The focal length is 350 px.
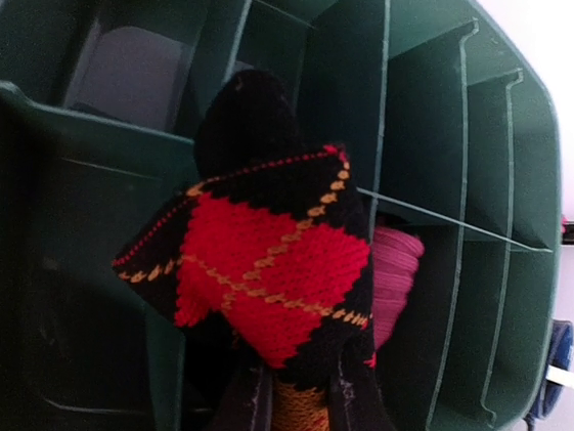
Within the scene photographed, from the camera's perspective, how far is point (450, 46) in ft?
0.529

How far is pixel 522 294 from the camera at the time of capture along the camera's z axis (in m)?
0.205

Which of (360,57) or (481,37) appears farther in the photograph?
(481,37)

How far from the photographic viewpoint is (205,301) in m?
0.065

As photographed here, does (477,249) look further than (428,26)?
Yes

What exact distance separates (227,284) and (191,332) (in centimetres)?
1.8

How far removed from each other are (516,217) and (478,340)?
97 millimetres

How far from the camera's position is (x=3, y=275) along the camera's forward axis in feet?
0.305

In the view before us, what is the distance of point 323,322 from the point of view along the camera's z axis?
6.0 centimetres

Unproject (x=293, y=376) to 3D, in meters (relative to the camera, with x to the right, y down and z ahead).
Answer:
(0.001, 0.029, 0.060)

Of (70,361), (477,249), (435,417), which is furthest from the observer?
(477,249)

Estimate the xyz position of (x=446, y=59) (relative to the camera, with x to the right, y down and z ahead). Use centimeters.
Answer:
(8.6, -8.5, 16.4)

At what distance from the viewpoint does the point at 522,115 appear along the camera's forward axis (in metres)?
0.203

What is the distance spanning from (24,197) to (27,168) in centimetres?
1.1

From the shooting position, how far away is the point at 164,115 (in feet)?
0.481

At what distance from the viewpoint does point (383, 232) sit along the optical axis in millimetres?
140

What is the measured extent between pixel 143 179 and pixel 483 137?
0.199 meters

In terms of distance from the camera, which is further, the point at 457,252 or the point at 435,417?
the point at 435,417

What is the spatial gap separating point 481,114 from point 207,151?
202mm

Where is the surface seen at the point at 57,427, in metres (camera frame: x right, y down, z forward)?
(-0.097, 0.089, 0.107)

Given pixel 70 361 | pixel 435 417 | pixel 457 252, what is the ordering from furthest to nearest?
pixel 435 417 → pixel 457 252 → pixel 70 361

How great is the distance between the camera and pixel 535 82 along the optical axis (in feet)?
0.598

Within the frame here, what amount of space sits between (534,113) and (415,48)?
0.342ft
